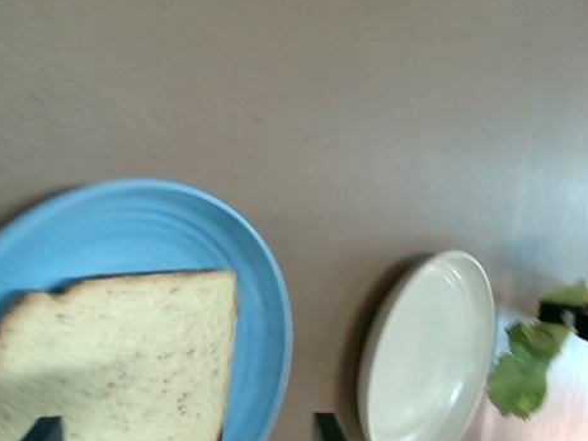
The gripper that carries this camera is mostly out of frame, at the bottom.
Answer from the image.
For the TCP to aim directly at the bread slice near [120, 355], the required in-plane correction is 0.038 m left and 0.003 m up.
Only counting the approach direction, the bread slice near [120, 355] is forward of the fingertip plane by 0.072 m.
